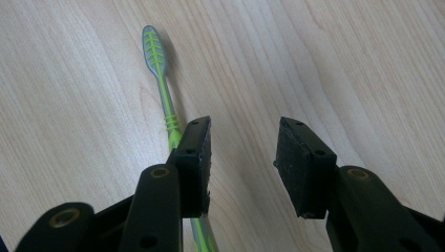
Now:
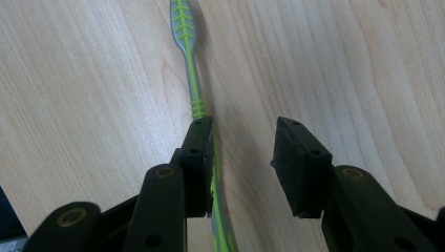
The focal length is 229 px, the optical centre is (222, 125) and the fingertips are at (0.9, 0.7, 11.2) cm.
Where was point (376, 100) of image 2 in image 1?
[328, 105]
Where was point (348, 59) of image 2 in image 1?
[299, 72]
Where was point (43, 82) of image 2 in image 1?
[32, 111]
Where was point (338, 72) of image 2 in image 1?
[292, 84]
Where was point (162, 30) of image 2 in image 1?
[138, 60]
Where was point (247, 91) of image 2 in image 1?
[215, 106]
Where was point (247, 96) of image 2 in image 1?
[215, 110]
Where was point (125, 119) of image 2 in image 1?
[108, 138]
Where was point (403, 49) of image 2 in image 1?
[343, 62]
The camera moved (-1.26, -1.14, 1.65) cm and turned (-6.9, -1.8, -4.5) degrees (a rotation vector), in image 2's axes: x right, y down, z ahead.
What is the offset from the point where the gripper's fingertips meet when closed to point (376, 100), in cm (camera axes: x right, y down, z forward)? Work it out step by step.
In image 1: (328, 105)
Lens distortion: small
Corrected for the turn = (328, 105) rotated by (6.9, 1.8, 4.5) degrees = (341, 85)
Disparity in x = 341 - 376 = -35 px
Pixels from centre = 341 - 222 = 119 px
Depth = (focal length * move right - pixels from centre * move ahead) / disparity = (229 * (-1.26) - 119 * 1.65) / (-35) = (-288.54 - 196.35) / (-35) = -484.89 / (-35) = 13.9 cm
Right of the camera ~ 9.5 cm
Down from the camera ~ -1.6 cm
From the fingertips = (right, down, depth) - fingertips = (9.5, -1.6, 13.9) - (0.9, 0.7, 11.2) = (8.6, -2.3, 2.7) cm
Would the fingertips close on that exact spot? no
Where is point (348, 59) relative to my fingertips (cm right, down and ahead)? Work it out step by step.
In image 1: (299, 72)
Lens distortion: small
Corrected for the turn = (299, 72) rotated by (6.9, 1.8, 4.5) degrees = (315, 48)
Disparity in x = 315 - 348 = -33 px
Pixels from centre = 315 - 222 = 93 px
Depth = (focal length * move right - pixels from centre * move ahead) / disparity = (229 * (-1.26) - 93 * 1.65) / (-33) = (-288.54 - 153.45) / (-33) = -441.99 / (-33) = 13.4 cm
Right of the camera = (x - centre x) * depth / focal length = (348 - 222) * 13.4 / 229 = 7.4 cm
Down from the camera = (y - centre y) * depth / focal length = (59 - 125) * 13.4 / 229 = -3.9 cm
From the fingertips = (right, down, depth) - fingertips = (7.4, -3.9, 13.4) - (0.9, 0.7, 11.2) = (6.5, -4.6, 2.2) cm
Would the fingertips close on that exact spot? no
